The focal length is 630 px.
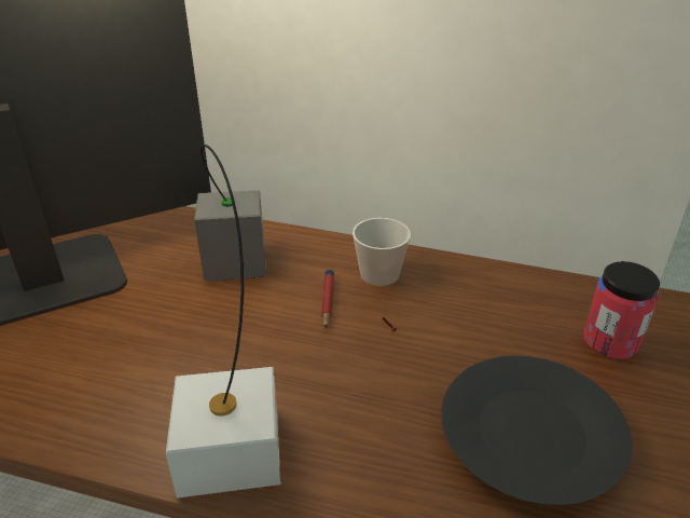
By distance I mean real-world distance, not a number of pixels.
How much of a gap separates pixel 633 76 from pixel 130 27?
2.626 ft

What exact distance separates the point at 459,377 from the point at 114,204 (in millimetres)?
580

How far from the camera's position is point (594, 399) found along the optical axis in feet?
2.527

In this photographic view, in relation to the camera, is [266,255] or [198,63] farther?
[198,63]

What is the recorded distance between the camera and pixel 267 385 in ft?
2.340

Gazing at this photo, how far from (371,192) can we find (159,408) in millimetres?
698

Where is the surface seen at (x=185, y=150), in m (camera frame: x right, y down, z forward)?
(-0.245, -0.168, 0.997)

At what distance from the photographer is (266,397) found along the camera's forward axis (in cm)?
69.9

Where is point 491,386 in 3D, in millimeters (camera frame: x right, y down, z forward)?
(187, 164, 799)

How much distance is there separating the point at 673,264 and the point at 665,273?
8.1 cm

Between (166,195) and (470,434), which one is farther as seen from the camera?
(166,195)

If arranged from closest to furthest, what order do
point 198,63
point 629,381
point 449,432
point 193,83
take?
1. point 449,432
2. point 629,381
3. point 193,83
4. point 198,63

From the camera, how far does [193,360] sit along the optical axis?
0.856 meters

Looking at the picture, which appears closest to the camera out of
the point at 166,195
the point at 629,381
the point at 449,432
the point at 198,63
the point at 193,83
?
the point at 449,432

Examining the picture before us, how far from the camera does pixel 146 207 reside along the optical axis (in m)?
1.015

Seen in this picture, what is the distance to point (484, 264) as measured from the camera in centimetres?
103.4

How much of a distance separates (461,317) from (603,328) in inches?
7.83

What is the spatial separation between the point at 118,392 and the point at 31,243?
0.904 ft

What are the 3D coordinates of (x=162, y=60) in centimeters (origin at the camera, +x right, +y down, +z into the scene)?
(-25.7, -27.9, 91.1)

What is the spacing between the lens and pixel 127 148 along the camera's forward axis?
3.126 ft

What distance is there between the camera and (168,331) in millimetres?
904

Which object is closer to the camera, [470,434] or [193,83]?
[470,434]

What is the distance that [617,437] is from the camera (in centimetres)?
72.1
